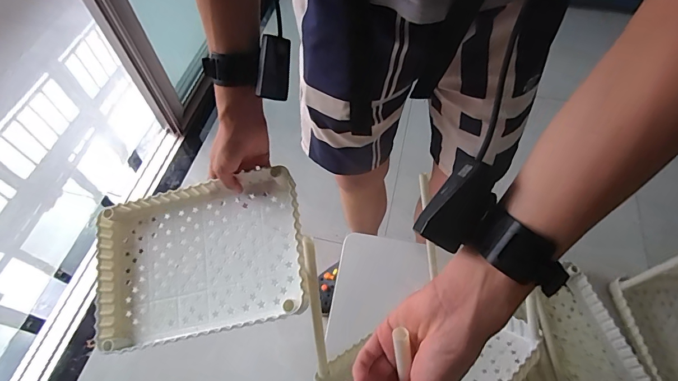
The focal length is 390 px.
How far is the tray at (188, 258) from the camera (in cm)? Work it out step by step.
Opposite edges: (97, 280), (302, 237)
Real size ≈ 28.3 cm
Apparent size = sqrt((302 - 97)^2 + (280 - 237)^2) = 209 px
Distance from the camera = focal length * real size / apparent size = 390 * 28.3 / 209 = 52.8 cm
